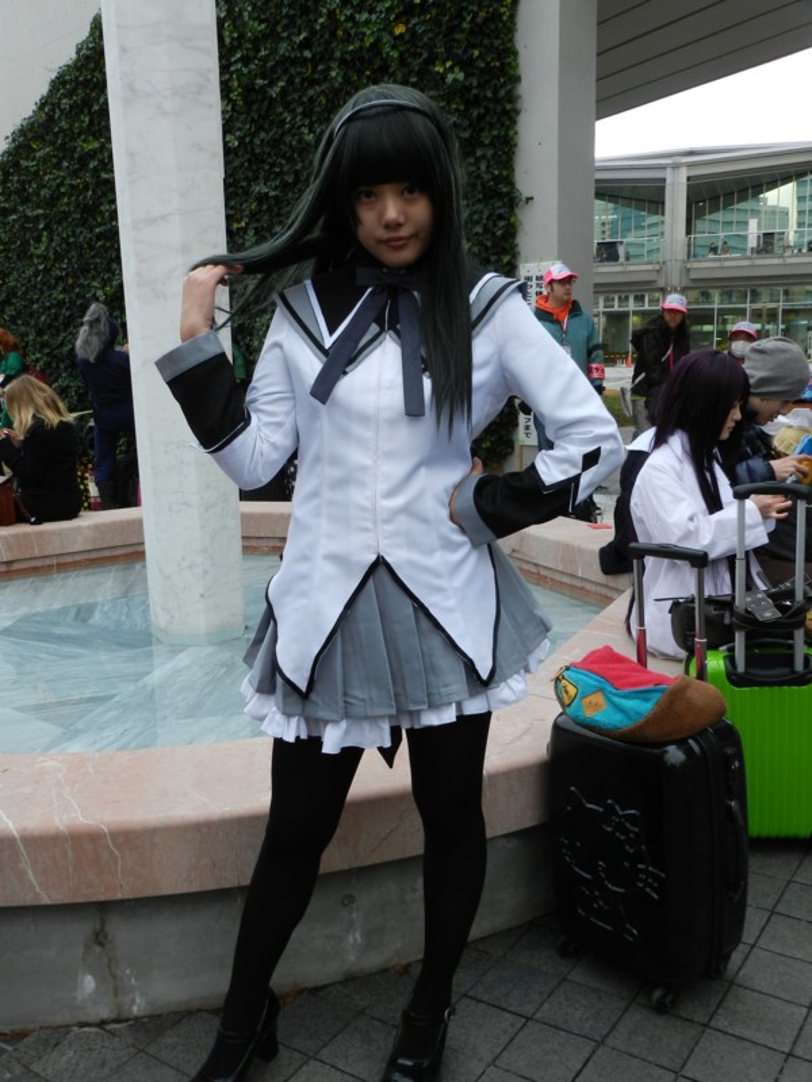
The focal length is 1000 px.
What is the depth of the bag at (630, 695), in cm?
198.3
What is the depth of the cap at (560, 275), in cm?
640.0
